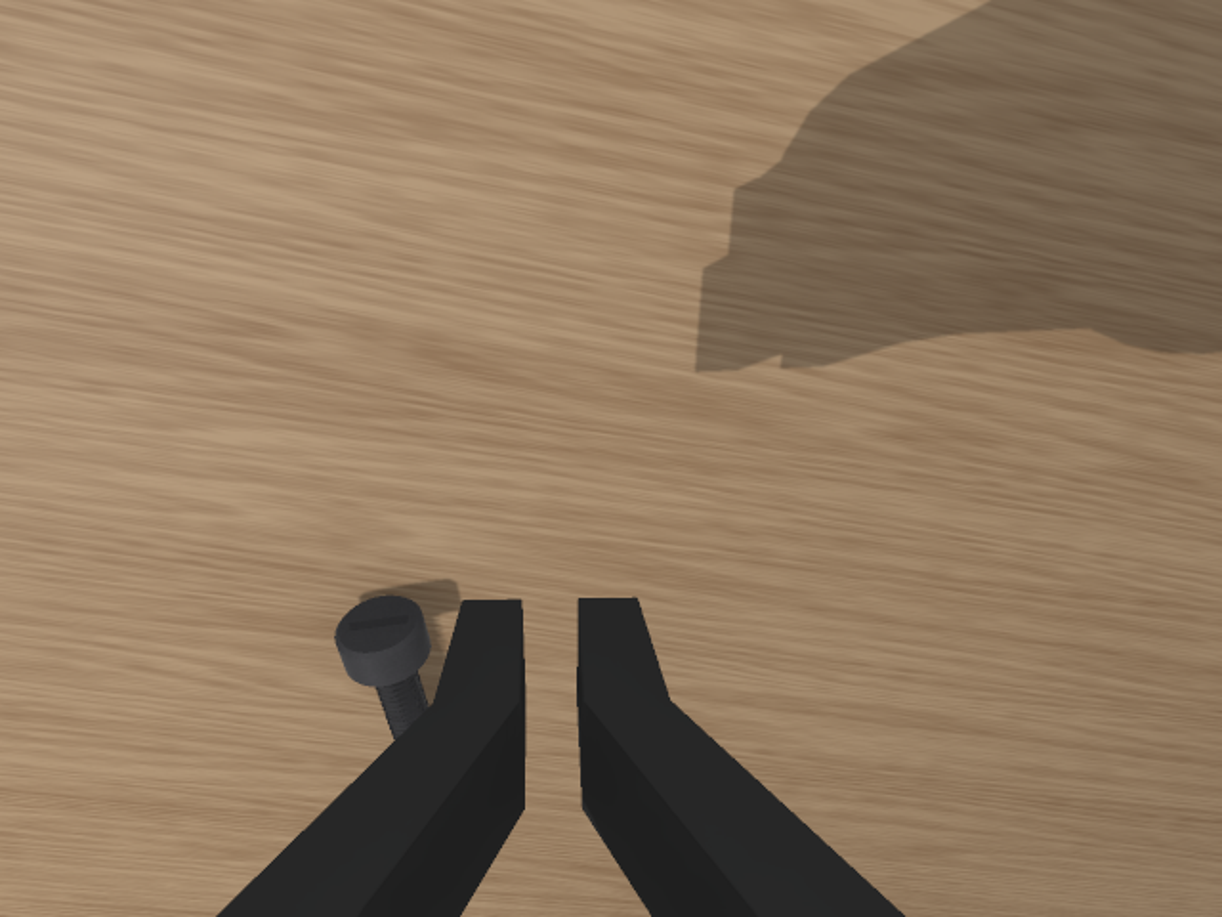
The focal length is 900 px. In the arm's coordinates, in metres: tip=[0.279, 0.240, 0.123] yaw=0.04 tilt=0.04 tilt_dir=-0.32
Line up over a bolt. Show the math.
Bolt: at (388, 654)
Where the gripper would land: (533, 401)
Gap right in the picture ≈ -0.031 m
Gap up in the picture ≈ -0.048 m
Picture right, in the arm's axes = (cos(yaw), sin(yaw)) = (cos(0.04), sin(0.04)) = (0.999, 0.040)
Picture up, in the arm's axes = (-sin(yaw), cos(yaw)) = (-0.040, 0.999)
Move = gap right · picture right + gap up · picture up = -0.031 · (0.999, 0.040) + (-0.048) · (-0.040, 0.999) = (-0.029, -0.049) m
Target = tip + move = (0.279, 0.240) + (-0.029, -0.049) = (0.250, 0.191) m
Length of the move = √((-0.029)² + (-0.049)²) = 0.057 m
Lined up before the move (within 0.02 m)? 0.057 ≥ 0.02, so no
